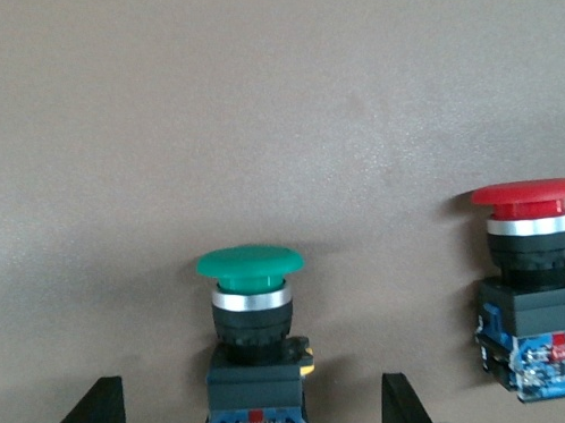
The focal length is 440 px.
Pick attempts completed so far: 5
depth of the spot at (496,74)
(Unit: m) -> 0.180 m
Tell me the distance from the viewpoint to the green-capped button at (251,347). (Unit: m) -> 0.152 m
Tell me the distance from the viewpoint to the spot at (449,146). (Unit: m) -> 0.179 m
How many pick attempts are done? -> 5 attempts
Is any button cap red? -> Yes, one is.
Which has the larger distance to the camera, the spot at (457,361) or the red-capped button at (533,288)? -> the spot at (457,361)
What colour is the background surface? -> The surface is greyish beige.
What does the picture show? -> Two mushroom-style push buttons, one green and one red, lie on a plain surface, with dark gripper tips at the bottom edge.
